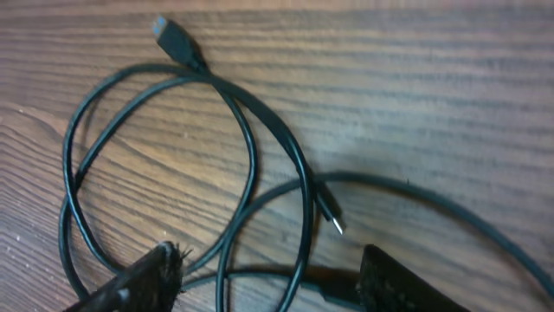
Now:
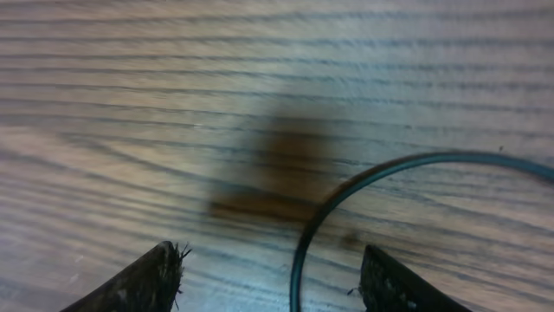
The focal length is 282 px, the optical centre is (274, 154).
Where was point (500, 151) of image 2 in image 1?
[408, 183]
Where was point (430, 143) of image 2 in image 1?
[351, 169]
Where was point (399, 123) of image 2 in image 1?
[328, 150]
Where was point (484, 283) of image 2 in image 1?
hidden
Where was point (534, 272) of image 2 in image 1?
hidden
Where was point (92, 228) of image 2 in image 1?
[102, 200]
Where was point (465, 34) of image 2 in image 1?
[386, 87]
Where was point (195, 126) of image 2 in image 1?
[183, 135]
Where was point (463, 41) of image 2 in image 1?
[385, 92]
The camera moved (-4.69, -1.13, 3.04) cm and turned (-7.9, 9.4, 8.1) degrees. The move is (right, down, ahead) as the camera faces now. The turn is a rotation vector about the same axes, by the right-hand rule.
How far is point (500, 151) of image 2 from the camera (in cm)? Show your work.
In image 1: (408, 183)
Lens distortion: small
Without the rotation = (408, 183) rotated by (7.9, -9.4, -8.1) degrees = (355, 129)
Disparity in x = 355 - 500 = -145 px
Pixels from centre = 355 - 274 = 81 px
Depth = (focal length * move right - pixels from centre * move ahead) / disparity = (282 * (-4.69) - 81 * 3.04) / (-145) = (-1322.58 - 246.24) / (-145) = -1568.82 / (-145) = 10.8 cm
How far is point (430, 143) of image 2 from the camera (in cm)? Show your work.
In image 1: (351, 169)
Lens distortion: small
Without the rotation = (351, 169) rotated by (7.9, -9.4, -8.1) degrees = (302, 123)
Disparity in x = 302 - 430 = -128 px
Pixels from centre = 302 - 274 = 28 px
Depth = (focal length * move right - pixels from centre * move ahead) / disparity = (282 * (-4.69) - 28 * 3.04) / (-128) = (-1322.58 - 85.12) / (-128) = -1407.7 / (-128) = 11.0 cm
